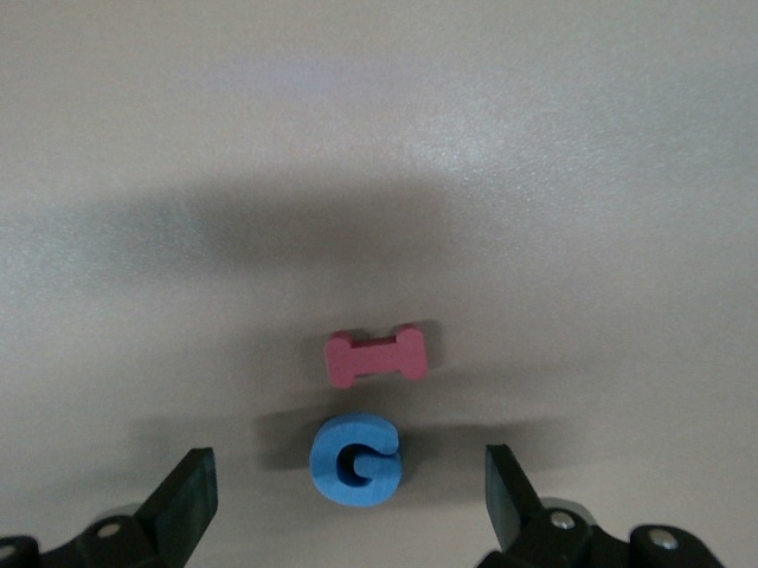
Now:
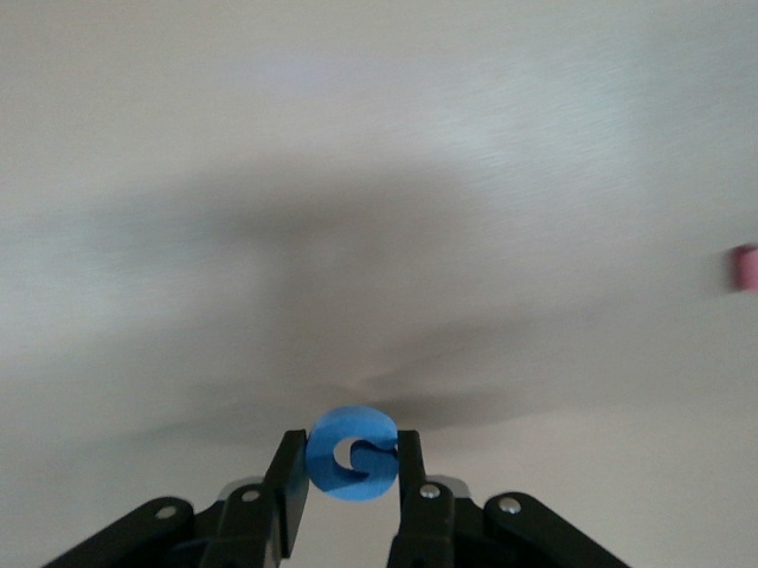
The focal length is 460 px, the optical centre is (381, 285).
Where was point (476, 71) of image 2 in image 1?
[94, 119]
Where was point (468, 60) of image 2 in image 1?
[84, 107]
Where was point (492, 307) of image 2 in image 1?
[131, 369]
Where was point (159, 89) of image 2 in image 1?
out of view
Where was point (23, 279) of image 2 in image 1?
out of view
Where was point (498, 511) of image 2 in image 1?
on the gripper
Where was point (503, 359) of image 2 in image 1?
[148, 426]
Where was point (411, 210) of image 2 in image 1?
[36, 261]
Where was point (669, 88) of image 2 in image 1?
[299, 147]
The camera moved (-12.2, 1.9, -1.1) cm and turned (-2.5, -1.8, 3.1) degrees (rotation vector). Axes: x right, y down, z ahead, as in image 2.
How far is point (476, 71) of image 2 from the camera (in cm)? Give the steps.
Match in image 1: (94, 119)
Lens distortion: small
Corrected for the turn = (94, 119) rotated by (2.5, 1.8, -3.1) degrees = (100, 115)
Disparity in x = 100 − 476 = -376 px
Pixels from centre = 100 − 381 = -281 px
Depth = (focal length × move right − pixels from centre × move ahead) ÷ disparity = (460 × (-12.2) − (-281) × (-1.1)) ÷ (-376) = (-5612 − 309.1) ÷ (-376) = -5921.1 ÷ (-376) = 15.7 cm
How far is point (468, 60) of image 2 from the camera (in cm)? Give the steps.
Match in image 1: (84, 107)
Lens distortion: small
Corrected for the turn = (84, 107) rotated by (2.5, 1.8, -3.1) degrees = (90, 103)
Disparity in x = 90 − 468 = -378 px
Pixels from centre = 90 − 381 = -291 px
Depth = (focal length × move right − pixels from centre × move ahead) ÷ disparity = (460 × (-12.2) − (-291) × (-1.1)) ÷ (-378) = (-5612 − 320.1) ÷ (-378) = -5932.1 ÷ (-378) = 15.7 cm
